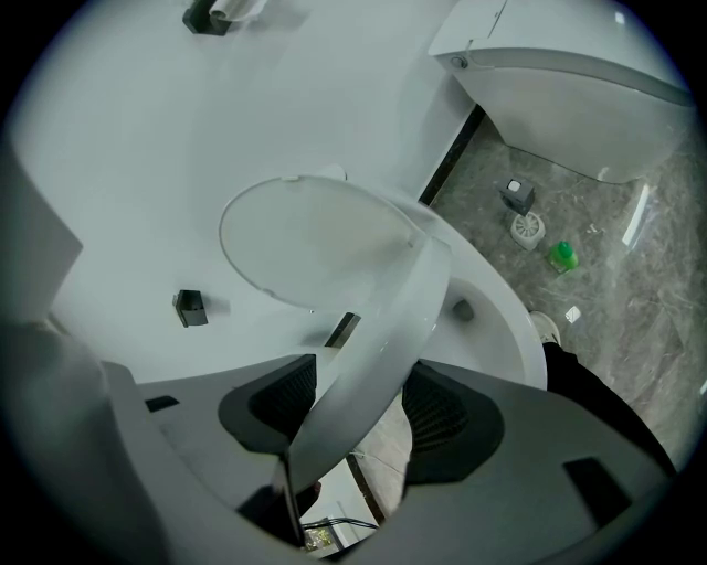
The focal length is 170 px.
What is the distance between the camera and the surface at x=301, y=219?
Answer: 30.8 centimetres
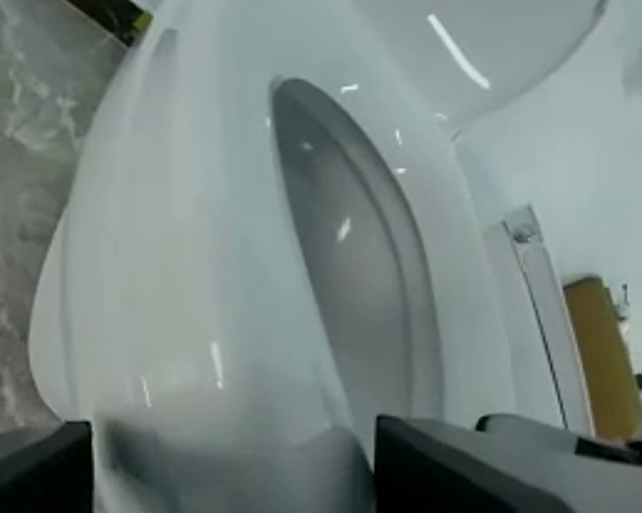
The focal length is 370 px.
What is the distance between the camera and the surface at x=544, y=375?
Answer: 68.2 centimetres
